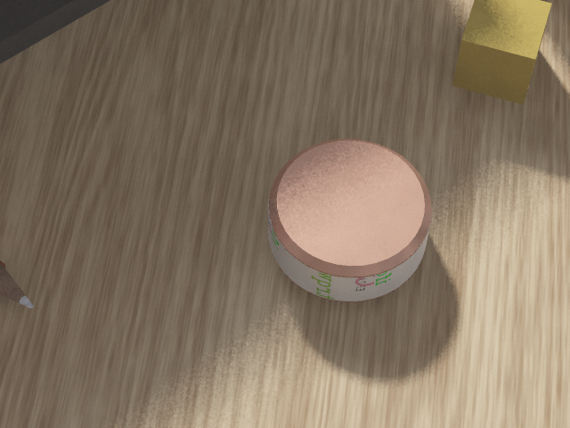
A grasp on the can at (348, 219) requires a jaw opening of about 0.084 metres.
